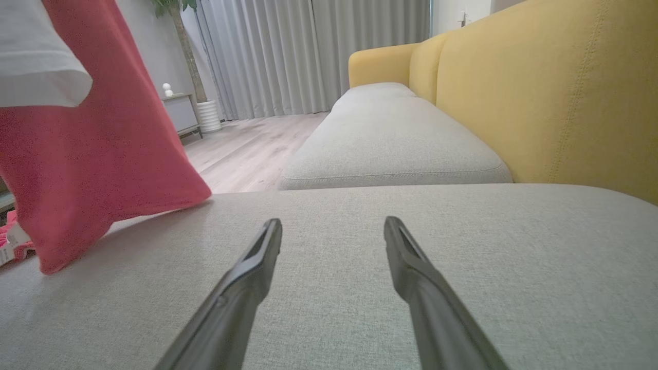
Operator: What distance separates pixel (364, 345) from the camera in inches?
Robot: about 7.2 inches
Operator: whether pixel (282, 30) is farther from the viewer than pixel (168, 210)
Robot: yep
Operator: What's the 3D distance pixel (364, 345) to pixel (194, 85) in inches?
Robot: about 145.2 inches
